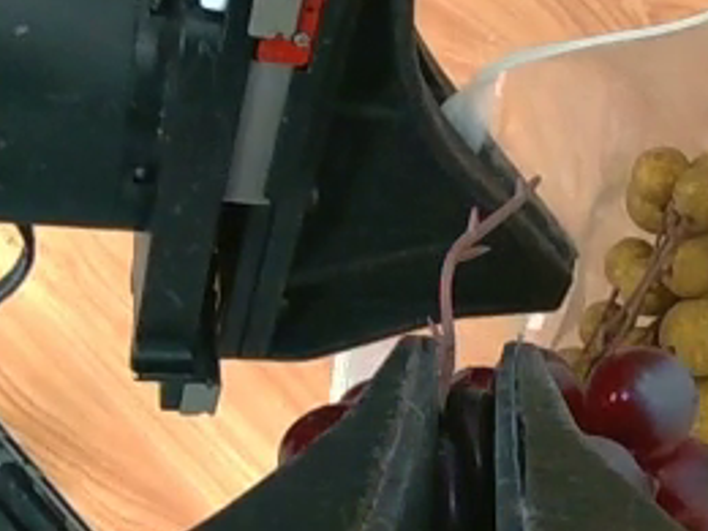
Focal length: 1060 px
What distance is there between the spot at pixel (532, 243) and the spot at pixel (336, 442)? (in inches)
5.5 inches

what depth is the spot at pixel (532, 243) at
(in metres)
0.237 metres

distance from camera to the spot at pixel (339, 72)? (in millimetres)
179 millimetres

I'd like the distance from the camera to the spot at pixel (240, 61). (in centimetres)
16.2 centimetres

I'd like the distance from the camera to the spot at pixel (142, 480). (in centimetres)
55.6 centimetres

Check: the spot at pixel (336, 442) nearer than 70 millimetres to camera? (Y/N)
N

